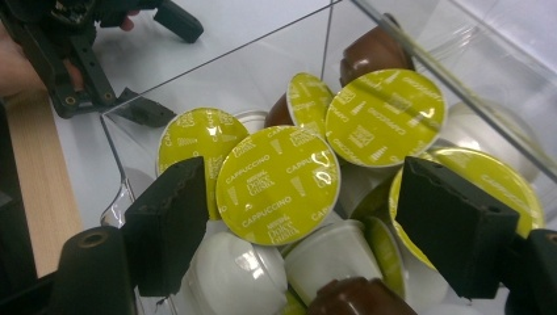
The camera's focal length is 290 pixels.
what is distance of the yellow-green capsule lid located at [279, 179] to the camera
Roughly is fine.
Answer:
Approximately 12 cm
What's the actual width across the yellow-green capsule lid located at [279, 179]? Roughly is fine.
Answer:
Approximately 5 cm
